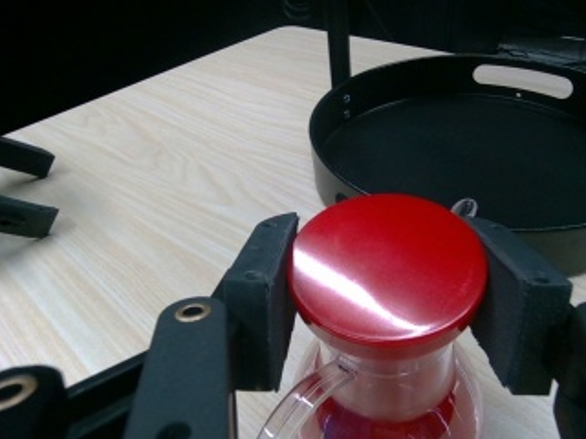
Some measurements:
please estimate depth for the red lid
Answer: It's 3.2 inches away.
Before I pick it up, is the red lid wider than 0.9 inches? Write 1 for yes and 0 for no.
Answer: 1
